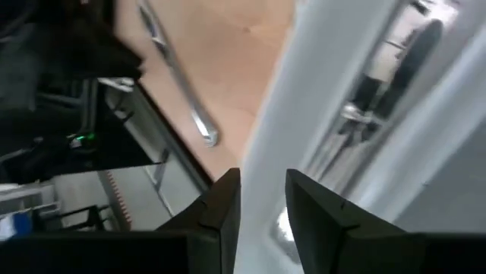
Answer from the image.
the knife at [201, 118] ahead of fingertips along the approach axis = 14.7 centimetres
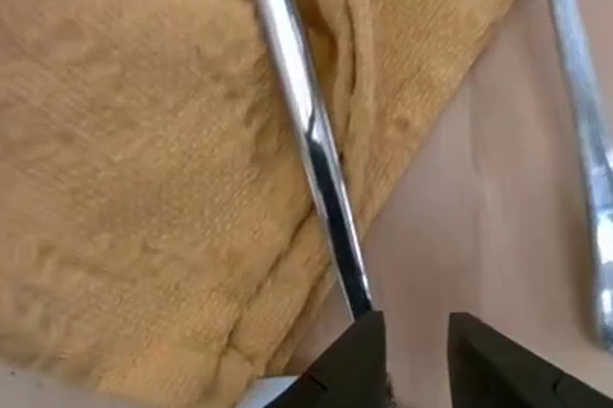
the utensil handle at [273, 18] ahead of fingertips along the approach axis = 1.8 centimetres
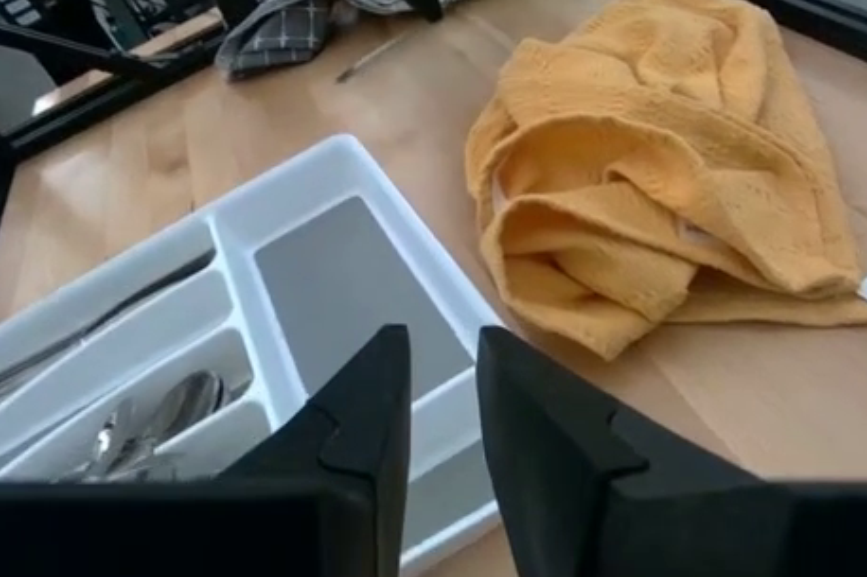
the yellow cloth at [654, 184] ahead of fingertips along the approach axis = 21.7 centimetres
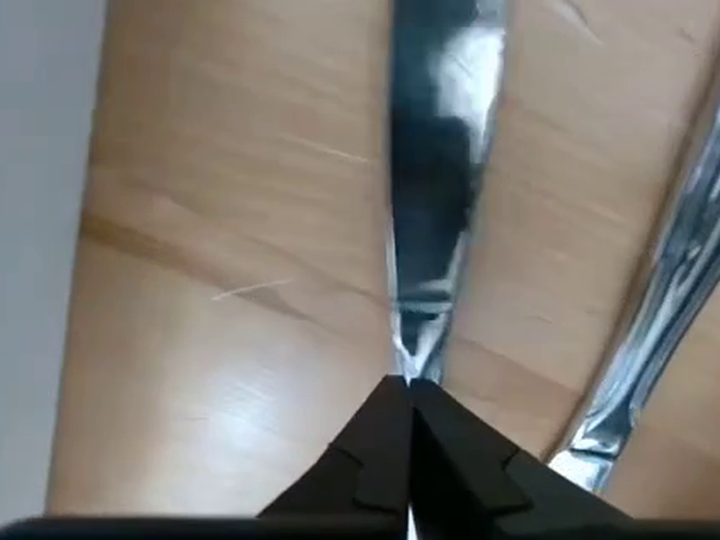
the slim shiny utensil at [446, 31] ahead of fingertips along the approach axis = 0.7 centimetres
